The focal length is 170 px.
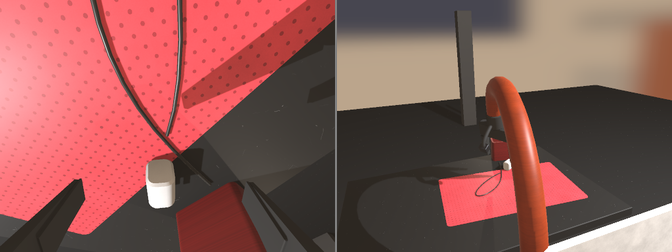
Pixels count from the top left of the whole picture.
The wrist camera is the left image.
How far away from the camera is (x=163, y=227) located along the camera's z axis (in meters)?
0.287

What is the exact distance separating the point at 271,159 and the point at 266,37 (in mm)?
145

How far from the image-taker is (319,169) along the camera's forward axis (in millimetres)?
1286

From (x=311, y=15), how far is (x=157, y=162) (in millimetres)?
179

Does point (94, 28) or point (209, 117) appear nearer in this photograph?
point (94, 28)

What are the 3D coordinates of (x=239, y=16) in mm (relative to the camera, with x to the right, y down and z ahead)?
(51, -78, 124)

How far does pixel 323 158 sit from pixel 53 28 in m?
1.631

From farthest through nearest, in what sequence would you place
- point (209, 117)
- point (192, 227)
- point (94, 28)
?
point (192, 227) → point (209, 117) → point (94, 28)

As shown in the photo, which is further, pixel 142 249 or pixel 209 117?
pixel 142 249

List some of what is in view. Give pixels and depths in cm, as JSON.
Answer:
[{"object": "bin", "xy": [218, 223], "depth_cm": 21.1}, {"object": "charger", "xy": [160, 183], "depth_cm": 16.8}]

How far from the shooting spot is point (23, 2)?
0.361 ft

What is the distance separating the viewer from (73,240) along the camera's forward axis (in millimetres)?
287

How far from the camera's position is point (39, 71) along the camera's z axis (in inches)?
5.27

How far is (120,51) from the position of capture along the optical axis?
131mm

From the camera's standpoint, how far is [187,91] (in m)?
0.154

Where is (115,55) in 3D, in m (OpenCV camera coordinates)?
(-0.040, -0.054, 0.132)

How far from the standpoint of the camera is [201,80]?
0.489 feet
